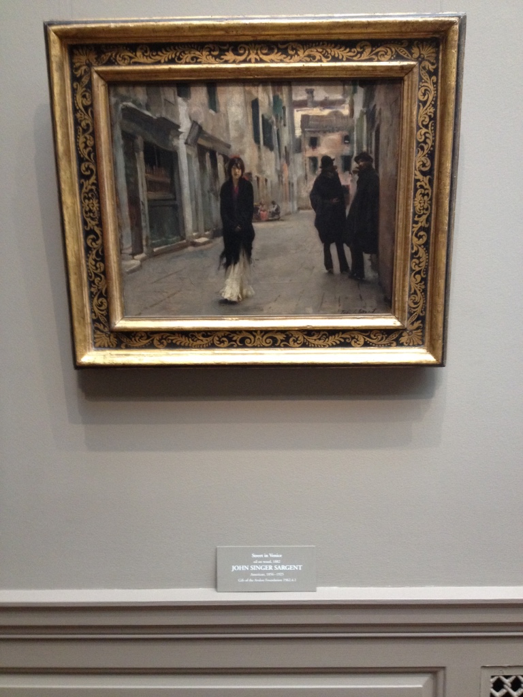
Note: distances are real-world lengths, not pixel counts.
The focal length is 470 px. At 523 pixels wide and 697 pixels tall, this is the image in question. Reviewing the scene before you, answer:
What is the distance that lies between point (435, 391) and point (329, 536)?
0.43m

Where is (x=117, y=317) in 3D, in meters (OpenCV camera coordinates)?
(-0.31, -0.07, 1.03)

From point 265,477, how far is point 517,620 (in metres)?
0.71

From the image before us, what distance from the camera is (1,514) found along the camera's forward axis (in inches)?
45.3

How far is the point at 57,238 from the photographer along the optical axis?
106 cm

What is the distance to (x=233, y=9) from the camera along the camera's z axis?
99 centimetres

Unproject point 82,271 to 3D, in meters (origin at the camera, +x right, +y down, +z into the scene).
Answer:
(-0.38, -0.16, 1.01)

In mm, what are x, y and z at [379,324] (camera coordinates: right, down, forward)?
(255, -52, 1021)

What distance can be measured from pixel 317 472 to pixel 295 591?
30cm

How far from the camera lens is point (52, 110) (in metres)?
0.94

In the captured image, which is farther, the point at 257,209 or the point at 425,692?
the point at 425,692

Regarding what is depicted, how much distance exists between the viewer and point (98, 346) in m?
1.04

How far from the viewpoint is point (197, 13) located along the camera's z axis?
99 cm

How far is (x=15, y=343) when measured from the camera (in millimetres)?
1096

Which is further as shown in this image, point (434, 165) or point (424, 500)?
point (424, 500)

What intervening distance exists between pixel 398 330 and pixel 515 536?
60 cm

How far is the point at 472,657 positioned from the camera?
117 cm

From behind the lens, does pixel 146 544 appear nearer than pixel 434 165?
No

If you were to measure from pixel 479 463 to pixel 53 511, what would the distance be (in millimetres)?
1031

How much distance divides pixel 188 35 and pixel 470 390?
0.96 meters

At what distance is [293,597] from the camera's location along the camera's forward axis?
44.4 inches
